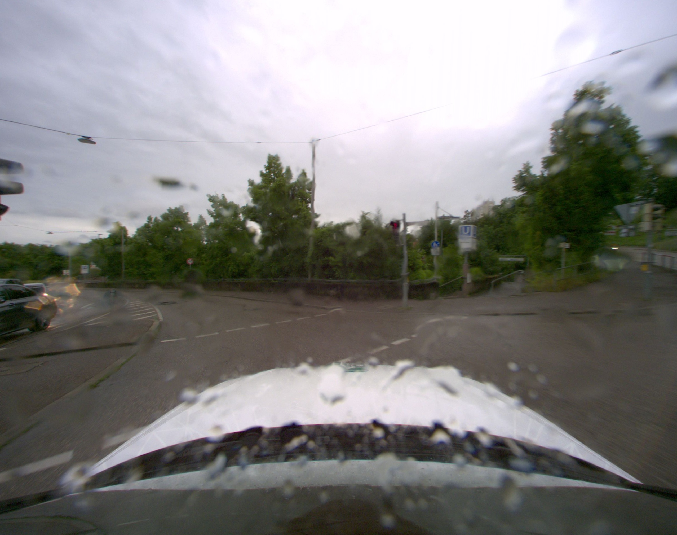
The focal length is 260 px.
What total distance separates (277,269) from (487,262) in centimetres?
3650

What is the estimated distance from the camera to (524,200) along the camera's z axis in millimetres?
16486

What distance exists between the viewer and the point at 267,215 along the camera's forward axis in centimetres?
1817

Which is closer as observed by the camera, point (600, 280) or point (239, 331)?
point (239, 331)

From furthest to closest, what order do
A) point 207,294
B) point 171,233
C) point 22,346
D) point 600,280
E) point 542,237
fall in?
1. point 171,233
2. point 207,294
3. point 542,237
4. point 600,280
5. point 22,346

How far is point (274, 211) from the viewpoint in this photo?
17192mm

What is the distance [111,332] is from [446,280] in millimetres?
16367

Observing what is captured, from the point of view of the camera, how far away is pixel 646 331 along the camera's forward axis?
5104 millimetres

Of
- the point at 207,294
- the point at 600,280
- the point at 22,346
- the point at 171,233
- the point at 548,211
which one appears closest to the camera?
the point at 22,346

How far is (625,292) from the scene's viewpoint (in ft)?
30.9

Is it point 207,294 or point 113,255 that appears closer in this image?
point 207,294

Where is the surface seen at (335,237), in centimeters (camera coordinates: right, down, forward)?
(-22, -177, 1512)

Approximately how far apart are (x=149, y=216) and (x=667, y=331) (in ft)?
152

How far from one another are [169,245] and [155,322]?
26.8 metres

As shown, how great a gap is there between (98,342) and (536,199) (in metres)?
19.4

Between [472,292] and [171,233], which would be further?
[171,233]

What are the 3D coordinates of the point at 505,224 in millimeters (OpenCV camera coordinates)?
(36370, -9274, 55251)

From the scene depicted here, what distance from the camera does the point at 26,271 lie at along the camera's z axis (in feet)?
216

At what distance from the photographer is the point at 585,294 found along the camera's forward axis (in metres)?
9.55

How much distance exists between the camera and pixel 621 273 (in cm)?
1409

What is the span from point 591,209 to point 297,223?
16314 millimetres

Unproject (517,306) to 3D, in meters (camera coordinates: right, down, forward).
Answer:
(5.56, 1.20, 7.90)

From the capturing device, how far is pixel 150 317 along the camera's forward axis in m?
10.1
